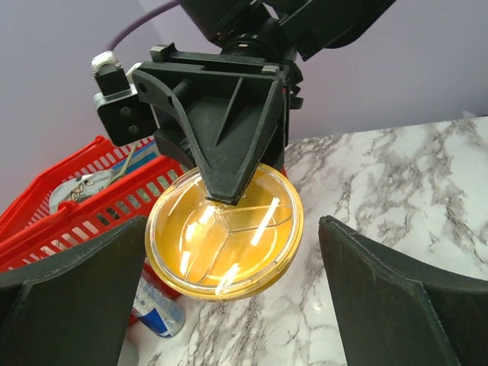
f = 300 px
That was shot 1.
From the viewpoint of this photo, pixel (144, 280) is 411 millimeters away.
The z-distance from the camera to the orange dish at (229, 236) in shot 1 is 140 millimeters.
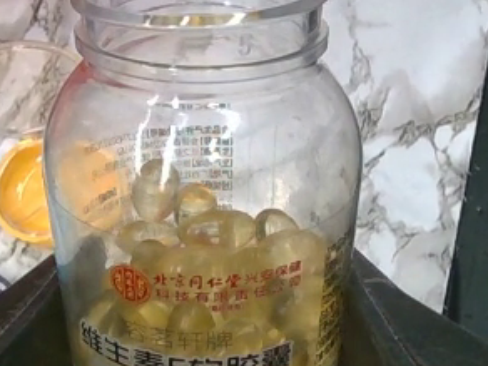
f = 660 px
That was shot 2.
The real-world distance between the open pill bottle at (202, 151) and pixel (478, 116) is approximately 334 millimeters.
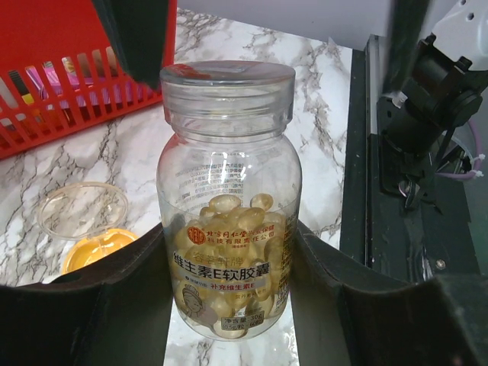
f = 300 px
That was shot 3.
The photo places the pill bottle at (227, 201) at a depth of 86 millimeters.
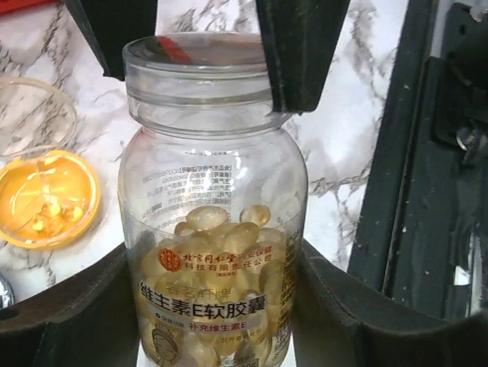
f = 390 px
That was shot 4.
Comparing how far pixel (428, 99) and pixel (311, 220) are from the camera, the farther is pixel (428, 99).
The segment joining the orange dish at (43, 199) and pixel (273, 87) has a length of 249 millimeters.
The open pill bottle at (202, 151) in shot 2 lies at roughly 88 millimeters from the camera.
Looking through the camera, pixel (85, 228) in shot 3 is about 310 millimeters away.
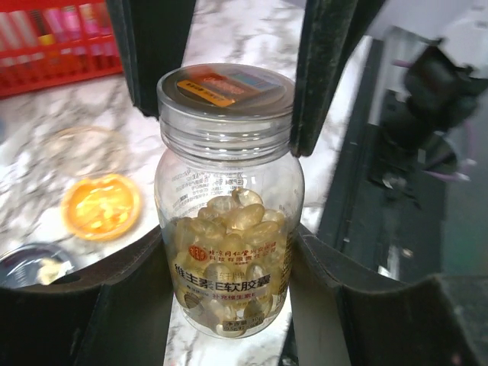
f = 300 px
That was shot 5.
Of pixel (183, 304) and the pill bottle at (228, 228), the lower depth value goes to the pill bottle at (228, 228).
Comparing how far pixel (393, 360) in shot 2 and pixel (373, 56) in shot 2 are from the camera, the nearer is pixel (393, 360) in shot 2.
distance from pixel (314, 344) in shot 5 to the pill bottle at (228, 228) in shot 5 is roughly 42 millimeters
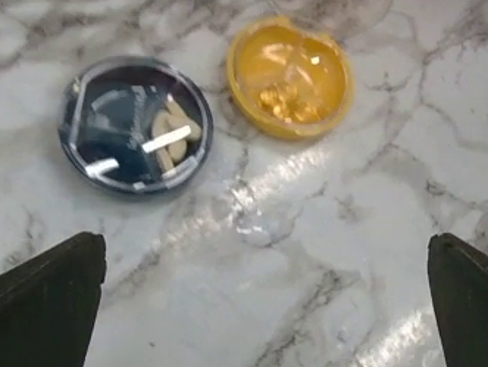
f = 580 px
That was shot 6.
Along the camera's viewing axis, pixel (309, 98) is 329 millimeters out.
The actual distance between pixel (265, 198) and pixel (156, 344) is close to 93 millimeters.
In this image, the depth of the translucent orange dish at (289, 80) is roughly 330 millimeters.
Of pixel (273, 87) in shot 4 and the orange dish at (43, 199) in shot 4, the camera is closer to pixel (273, 87) in shot 4.
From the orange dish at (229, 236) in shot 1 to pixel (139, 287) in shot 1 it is 314 millimeters.
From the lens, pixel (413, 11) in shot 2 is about 428 millimeters away.
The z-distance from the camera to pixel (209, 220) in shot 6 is 301 millimeters.
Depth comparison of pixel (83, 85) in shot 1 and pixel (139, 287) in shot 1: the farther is pixel (83, 85) in shot 1.
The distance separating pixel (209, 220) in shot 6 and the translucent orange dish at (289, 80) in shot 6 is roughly 94 millimeters.
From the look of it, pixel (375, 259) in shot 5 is 351 millimeters from the camera.
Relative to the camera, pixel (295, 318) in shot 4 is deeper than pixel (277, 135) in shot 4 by 38 millimeters.
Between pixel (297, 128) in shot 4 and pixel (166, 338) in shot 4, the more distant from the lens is pixel (297, 128) in shot 4.
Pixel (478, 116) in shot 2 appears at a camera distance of 387 millimeters.
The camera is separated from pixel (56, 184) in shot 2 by 100 millimeters.
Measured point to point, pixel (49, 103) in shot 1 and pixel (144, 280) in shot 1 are 471 millimeters apart.
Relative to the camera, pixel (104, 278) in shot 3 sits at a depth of 76 millimeters.
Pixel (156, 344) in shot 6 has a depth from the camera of 275 millimeters.
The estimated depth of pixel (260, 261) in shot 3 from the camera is 97 millimeters.
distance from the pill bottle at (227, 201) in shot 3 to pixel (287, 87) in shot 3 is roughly 35 millimeters
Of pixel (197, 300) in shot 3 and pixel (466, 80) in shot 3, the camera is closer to pixel (197, 300) in shot 3.
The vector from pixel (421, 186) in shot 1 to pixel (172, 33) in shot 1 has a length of 706 millimeters.
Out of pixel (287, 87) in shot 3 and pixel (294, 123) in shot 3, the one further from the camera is pixel (294, 123) in shot 3.
